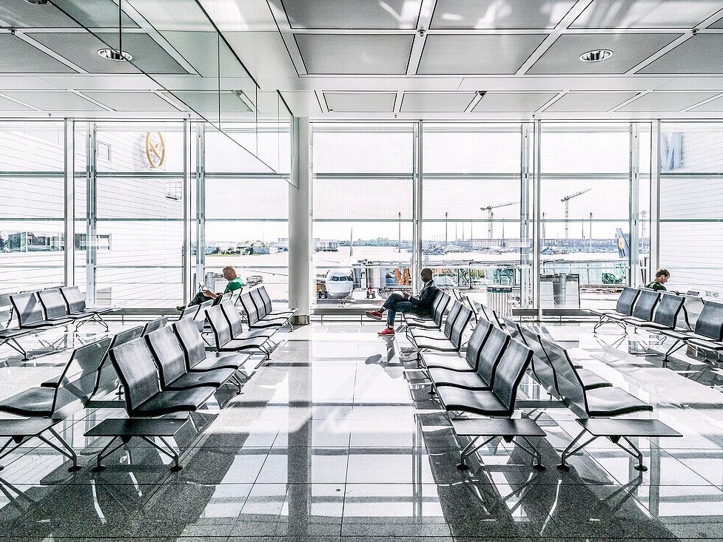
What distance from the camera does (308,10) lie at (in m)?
4.70

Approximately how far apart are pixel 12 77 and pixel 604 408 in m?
8.30

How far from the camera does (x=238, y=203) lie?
966 centimetres

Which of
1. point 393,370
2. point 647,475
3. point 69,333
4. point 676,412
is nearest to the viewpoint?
point 647,475

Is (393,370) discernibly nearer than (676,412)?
No

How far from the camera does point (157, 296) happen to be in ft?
32.2

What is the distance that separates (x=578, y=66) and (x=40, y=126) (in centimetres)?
982

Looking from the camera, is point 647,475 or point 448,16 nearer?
point 647,475

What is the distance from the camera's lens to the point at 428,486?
2.98m

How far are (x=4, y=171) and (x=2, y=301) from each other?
3222mm

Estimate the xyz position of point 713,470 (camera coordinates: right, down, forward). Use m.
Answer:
(2.42, 1.37, 3.15)

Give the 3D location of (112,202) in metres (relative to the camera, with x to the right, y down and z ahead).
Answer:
(-4.98, -1.36, 9.57)

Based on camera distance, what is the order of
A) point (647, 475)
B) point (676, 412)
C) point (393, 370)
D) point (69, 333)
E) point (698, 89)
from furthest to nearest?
point (69, 333), point (698, 89), point (393, 370), point (676, 412), point (647, 475)

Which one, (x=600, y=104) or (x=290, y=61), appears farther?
(x=600, y=104)

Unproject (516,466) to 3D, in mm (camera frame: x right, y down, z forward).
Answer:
(1078, 1358, 3230)

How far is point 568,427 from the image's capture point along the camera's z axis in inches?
156

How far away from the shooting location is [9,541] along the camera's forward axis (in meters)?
2.47

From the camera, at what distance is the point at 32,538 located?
2504 mm

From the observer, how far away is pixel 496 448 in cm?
356

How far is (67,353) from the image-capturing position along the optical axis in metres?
6.87

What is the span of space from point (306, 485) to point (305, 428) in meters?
0.98

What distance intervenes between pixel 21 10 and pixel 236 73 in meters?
1.89

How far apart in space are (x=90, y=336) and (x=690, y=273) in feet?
38.0
